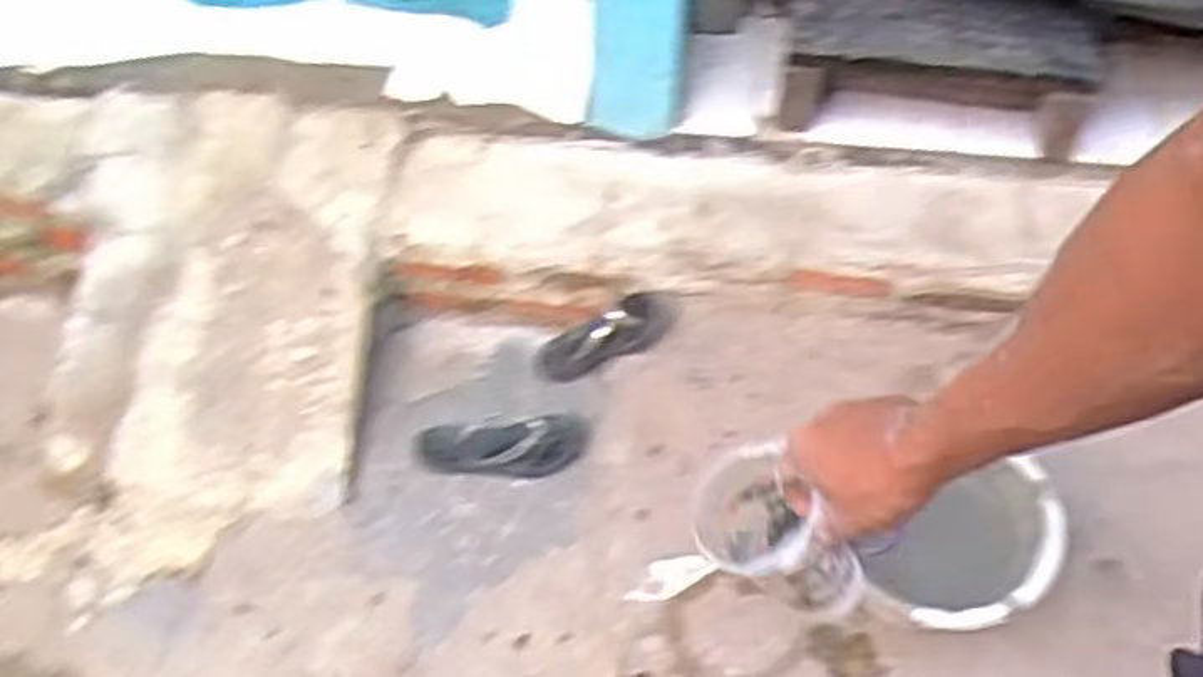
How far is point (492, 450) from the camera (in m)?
1.504
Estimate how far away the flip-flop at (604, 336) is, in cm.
157.4
